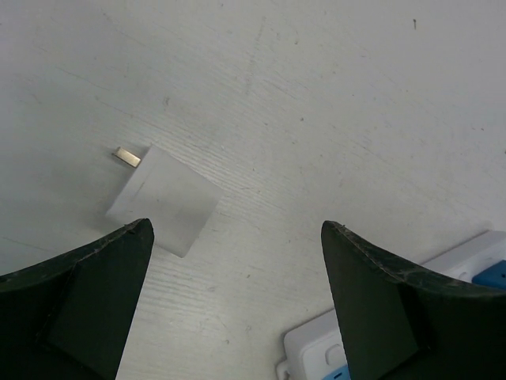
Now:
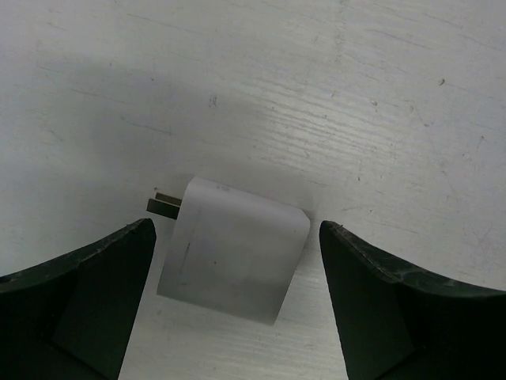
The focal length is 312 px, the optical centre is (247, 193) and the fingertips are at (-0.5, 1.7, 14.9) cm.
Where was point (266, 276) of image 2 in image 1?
[188, 218]
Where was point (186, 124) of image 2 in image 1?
[144, 112]
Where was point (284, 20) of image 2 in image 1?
[217, 62]
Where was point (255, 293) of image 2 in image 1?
[179, 229]
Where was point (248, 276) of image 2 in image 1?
[177, 215]
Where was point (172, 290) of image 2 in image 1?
[121, 213]
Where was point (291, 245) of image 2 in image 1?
[207, 206]
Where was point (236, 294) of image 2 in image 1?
[166, 227]
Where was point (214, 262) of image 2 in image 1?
[157, 200]
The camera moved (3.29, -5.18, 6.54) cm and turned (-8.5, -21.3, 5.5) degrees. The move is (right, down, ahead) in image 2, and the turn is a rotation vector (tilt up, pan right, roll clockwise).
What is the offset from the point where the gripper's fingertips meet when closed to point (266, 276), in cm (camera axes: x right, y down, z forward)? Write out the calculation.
Same point in image 1: (188, 218)
Lens distortion: small
With the camera's turn undone = (188, 218) rotated by (8.5, 21.3, -5.5) degrees = (306, 171)
Shift in y = 171 - 276 = -105 px
Pixels from centre = 171 - 193 = -22 px
Depth = (focal length · move down - pixels from centre · move ahead) / shift = (312 · (-5.18) - (-22) · 6.54) / (-105) = (-1616.16 - (-143.88)) / (-105) = -1472.28 / (-105) = 14.0 cm
Right of the camera = (x - centre x) · depth / focal length = (266 - 247) · 14.0 / 312 = 0.9 cm
Down from the camera = (y - centre y) · depth / focal length = (276 - 193) · 14.0 / 312 = 3.7 cm
Offset = (right, down, depth) - fingertips = (0.9, 3.7, 14.0) - (-0.5, 1.7, 14.9) = (1.4, 2.0, -0.9) cm
Would the fingertips close on that exact spot? yes
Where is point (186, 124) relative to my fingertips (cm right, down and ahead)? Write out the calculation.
Same point in image 1: (144, 112)
Lens distortion: small
With the camera's turn undone = (144, 112) rotated by (8.5, 21.3, -5.5) degrees = (252, 71)
Shift in x = 252 - 186 = 66 px
Pixels from centre = 252 - 247 = 5 px
Depth = (focal length · move right - pixels from centre · move ahead) / shift = (312 · 3.29 - 5 · 6.54) / 66 = (1026.48 - 32.7) / 66 = 993.78 / 66 = 15.1 cm
Right of the camera = (x - centre x) · depth / focal length = (186 - 247) · 15.1 / 312 = -3.0 cm
Down from the camera = (y - centre y) · depth / focal length = (124 - 193) · 15.1 / 312 = -3.3 cm
Offset = (right, down, depth) - fingertips = (-3.0, -3.3, 15.1) - (-0.5, 1.7, 14.9) = (-2.5, -5.0, 0.2) cm
Would the fingertips close on that exact spot? no
